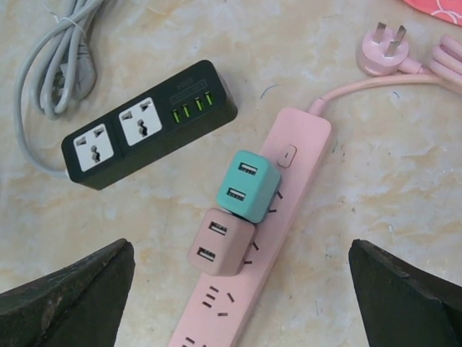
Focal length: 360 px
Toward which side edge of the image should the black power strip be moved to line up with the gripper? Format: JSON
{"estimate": "right"}
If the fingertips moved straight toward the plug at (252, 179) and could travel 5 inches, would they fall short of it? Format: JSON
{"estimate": false}
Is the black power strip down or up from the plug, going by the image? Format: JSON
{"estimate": "up"}
